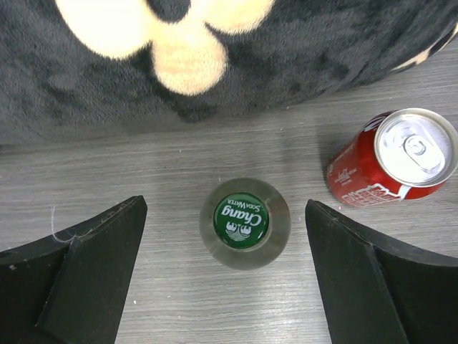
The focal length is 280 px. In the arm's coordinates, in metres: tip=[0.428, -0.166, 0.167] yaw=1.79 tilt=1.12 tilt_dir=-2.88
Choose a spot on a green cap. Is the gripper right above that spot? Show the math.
Green cap: pixel (240, 216)
Where the gripper would land: (224, 205)
Offset right in the image ≈ 0.010 m
Offset up in the image ≈ -0.007 m
Image right, in the arm's axes = (cos(yaw), sin(yaw)) = (cos(1.79), sin(1.79)) = (-0.217, 0.976)
Image up, in the arm's axes = (-sin(yaw), cos(yaw)) = (-0.976, -0.217)
Move = offset right · image right + offset up · image up = 0.010 · (-0.217, 0.976) + (-0.007) · (-0.976, -0.217) = (0.005, 0.011) m
Goal = tip + move = (0.428, -0.166) + (0.005, 0.011) = (0.433, -0.155) m
Distance to move = √(0.005² + 0.011²) = 0.012 m
Lined up (within 0.02 m)? 0.012 < 0.02, so yes
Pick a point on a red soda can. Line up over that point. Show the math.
Red soda can: pixel (401, 158)
Where the gripper would land: (224, 205)
Offset right in the image ≈ 0.113 m
Offset up in the image ≈ 0.035 m
Image right, in the arm's axes = (cos(yaw), sin(yaw)) = (cos(1.79), sin(1.79)) = (-0.217, 0.976)
Image up, in the arm's axes = (-sin(yaw), cos(yaw)) = (-0.976, -0.217)
Move = offset right · image right + offset up · image up = 0.113 · (-0.217, 0.976) + 0.035 · (-0.976, -0.217) = (-0.059, 0.103) m
Goal = tip + move = (0.428, -0.166) + (-0.059, 0.103) = (0.369, -0.063) m
Distance to move = √((-0.059)² + 0.103²) = 0.119 m
Lined up already (within 0.02 m)? 0.119 ≥ 0.02, so no
